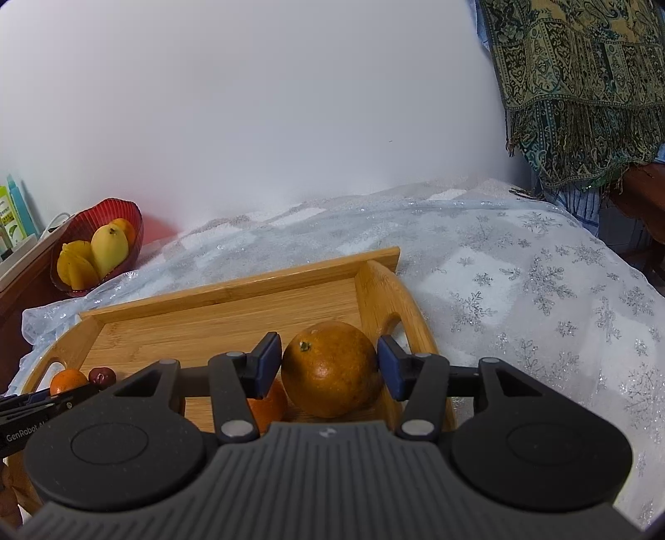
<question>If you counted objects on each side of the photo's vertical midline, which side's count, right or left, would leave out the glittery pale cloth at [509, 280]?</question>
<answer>left</answer>
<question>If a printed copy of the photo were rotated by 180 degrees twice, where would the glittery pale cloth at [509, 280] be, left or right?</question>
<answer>right</answer>
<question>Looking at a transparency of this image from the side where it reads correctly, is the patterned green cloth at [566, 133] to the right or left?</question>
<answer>right</answer>
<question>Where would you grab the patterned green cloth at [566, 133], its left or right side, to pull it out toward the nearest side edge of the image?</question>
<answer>right</answer>
